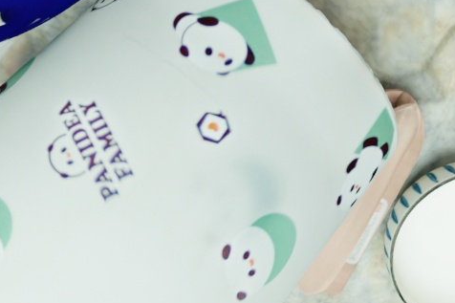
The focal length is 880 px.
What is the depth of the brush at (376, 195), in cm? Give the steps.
Edges: (414, 99), (324, 293)
True span across the view ~ 14.4 cm
Apparent span = sqrt((414 - 324)**2 + (293 - 99)**2) = 214 px
Depth = focal length * true span / apparent span = 880 * 14.4 / 214 = 59.2 cm
